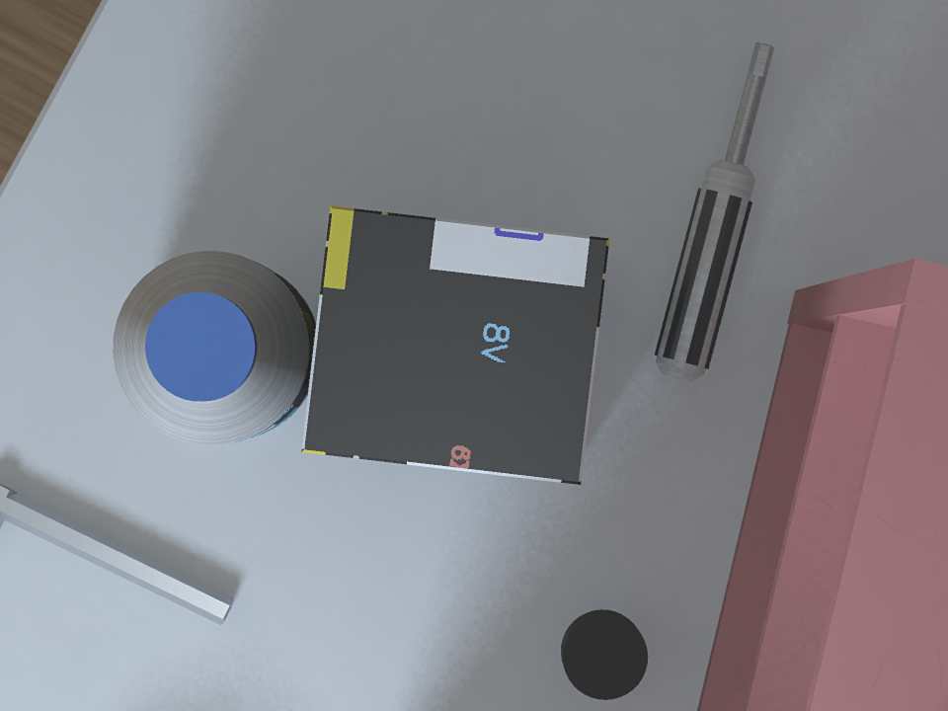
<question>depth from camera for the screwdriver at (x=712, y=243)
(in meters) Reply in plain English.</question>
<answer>1.176 m from the camera.</answer>
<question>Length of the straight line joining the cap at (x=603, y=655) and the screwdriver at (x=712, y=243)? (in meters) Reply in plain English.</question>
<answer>Around 0.129 m.</answer>
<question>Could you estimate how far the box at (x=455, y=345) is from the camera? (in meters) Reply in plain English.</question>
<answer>Close to 1.071 m.</answer>
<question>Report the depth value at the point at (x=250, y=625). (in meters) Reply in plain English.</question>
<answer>Roughly 1.192 m from the viewpoint.</answer>
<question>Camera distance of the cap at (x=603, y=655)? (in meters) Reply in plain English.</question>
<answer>It's about 1.166 m away.</answer>
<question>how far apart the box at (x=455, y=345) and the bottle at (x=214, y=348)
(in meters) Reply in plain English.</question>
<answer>The distance is about 0.067 m.</answer>
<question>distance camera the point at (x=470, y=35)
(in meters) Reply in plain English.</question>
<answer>Looks like 1.193 m.</answer>
